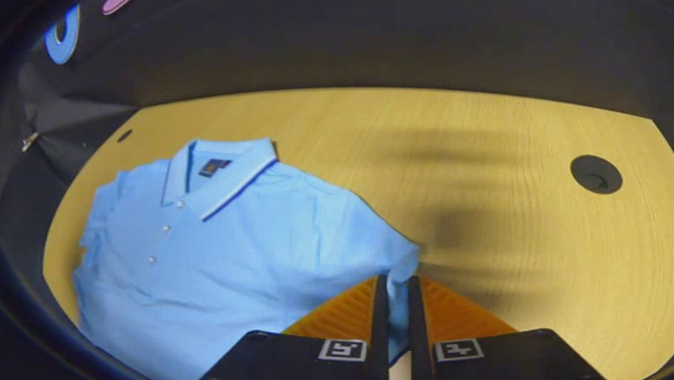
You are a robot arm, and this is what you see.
**Question:** Which is at a greater distance from the camera, the point at (x=264, y=228) or the point at (x=325, y=311)?
**Answer:** The point at (x=264, y=228) is the farther one.

**Question:** Is the point at (x=372, y=45) out past 490 millimeters from the camera? (yes/no)
**Answer:** No

**Question:** Find the distance between the point at (x=325, y=311) and the point at (x=372, y=45).
**Answer:** Just about 295 millimeters.

**Question:** Determine whether the point at (x=557, y=299) is located at a distance greater than 75 millimeters from the camera. (yes/no)
**Answer:** Yes

**Question:** Say the depth of the point at (x=433, y=156).
**Answer:** Somewhere near 232 millimeters.

